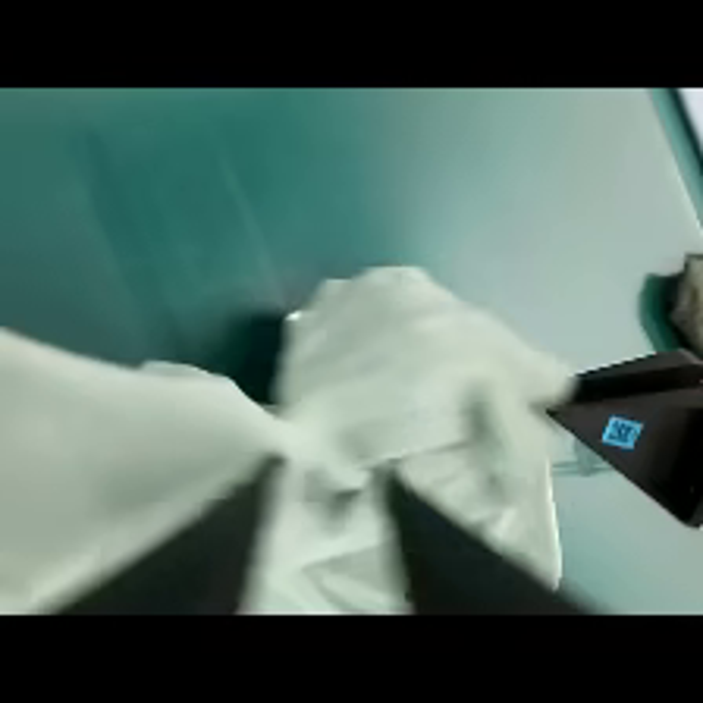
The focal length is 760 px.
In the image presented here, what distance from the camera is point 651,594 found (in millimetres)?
614
